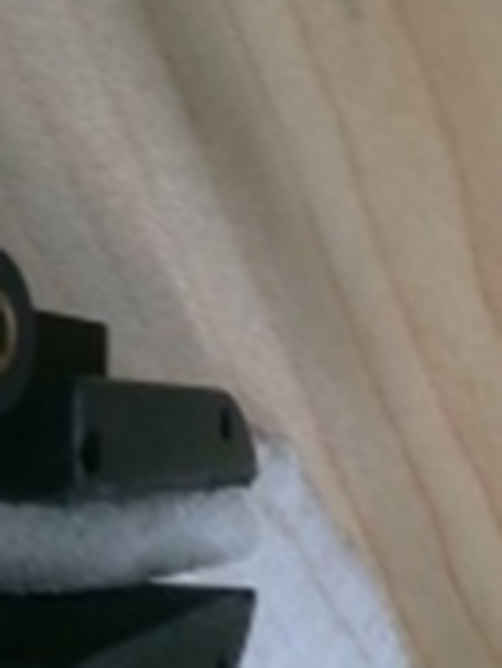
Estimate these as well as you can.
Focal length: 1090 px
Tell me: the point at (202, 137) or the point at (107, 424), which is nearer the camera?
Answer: point at (107, 424)
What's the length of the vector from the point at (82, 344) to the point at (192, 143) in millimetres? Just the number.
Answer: 31
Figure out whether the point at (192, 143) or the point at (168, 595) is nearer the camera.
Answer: point at (168, 595)
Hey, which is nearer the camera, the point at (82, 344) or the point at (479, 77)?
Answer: point at (82, 344)
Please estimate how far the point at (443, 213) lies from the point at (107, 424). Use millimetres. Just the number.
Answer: 66
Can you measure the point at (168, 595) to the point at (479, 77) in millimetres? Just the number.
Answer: 72
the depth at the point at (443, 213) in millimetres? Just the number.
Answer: 130
